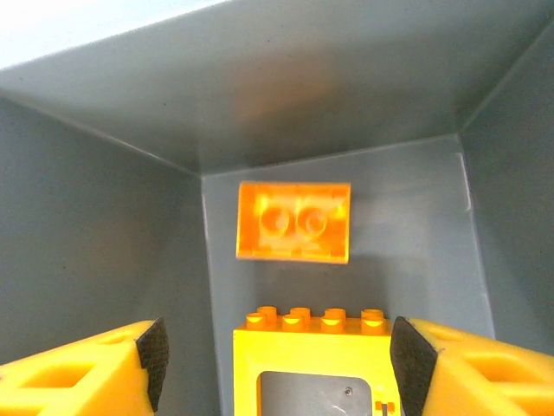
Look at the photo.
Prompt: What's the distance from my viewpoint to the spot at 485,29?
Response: 7.7 centimetres

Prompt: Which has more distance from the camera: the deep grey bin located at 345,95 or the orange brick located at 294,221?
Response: the orange brick

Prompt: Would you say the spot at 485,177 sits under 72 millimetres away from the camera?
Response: nope

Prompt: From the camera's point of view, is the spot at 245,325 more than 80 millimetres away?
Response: yep

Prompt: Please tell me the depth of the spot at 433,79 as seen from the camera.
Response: 9.8 centimetres

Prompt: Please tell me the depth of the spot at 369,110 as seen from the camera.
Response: 11.6 centimetres

